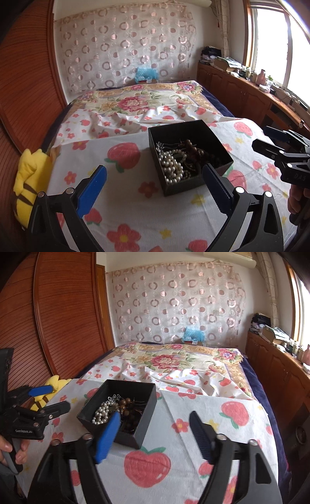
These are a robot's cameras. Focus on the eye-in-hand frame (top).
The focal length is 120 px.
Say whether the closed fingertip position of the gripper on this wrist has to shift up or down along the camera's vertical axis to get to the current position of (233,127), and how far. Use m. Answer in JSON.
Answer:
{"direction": "up", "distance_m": 0.048}

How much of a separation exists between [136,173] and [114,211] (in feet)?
0.292

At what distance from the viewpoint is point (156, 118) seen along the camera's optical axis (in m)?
0.812

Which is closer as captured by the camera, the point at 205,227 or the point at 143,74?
the point at 205,227

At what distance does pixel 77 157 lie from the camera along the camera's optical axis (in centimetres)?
25.0

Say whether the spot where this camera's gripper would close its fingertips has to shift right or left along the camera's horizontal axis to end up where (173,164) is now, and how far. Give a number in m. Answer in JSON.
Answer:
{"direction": "right", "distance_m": 0.033}

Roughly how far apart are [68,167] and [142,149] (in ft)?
0.630

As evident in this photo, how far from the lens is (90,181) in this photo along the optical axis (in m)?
0.077

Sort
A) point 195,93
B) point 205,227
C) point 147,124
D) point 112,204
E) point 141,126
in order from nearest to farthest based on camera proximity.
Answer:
point 205,227, point 112,204, point 141,126, point 147,124, point 195,93

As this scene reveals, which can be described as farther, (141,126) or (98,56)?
(98,56)

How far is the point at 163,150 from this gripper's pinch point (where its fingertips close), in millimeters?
136

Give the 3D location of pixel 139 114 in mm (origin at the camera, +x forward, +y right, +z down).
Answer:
(879, -113, -133)

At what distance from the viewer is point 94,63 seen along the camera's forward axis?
1.499 metres

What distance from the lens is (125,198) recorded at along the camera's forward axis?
18.6cm

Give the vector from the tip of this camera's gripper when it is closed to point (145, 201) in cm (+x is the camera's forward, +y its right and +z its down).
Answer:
(5.2, -1.6, 8.6)

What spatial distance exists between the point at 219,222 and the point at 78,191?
21.6 cm

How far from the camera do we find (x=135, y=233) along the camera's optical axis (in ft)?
0.450

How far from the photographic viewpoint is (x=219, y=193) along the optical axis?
70mm

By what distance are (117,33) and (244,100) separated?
201.3 cm

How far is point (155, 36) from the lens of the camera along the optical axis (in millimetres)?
1460

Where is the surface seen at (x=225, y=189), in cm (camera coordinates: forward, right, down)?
(6.6, 4.9, 4.0)

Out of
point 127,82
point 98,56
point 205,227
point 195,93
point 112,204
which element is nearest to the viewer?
point 205,227

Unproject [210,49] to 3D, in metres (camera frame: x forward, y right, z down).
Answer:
(1.525, 0.943, -1.405)

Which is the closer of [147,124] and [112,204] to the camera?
[112,204]

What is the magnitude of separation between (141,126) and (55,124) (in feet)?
2.434

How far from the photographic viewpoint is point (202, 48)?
167.4 cm

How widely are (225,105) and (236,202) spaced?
5.934ft
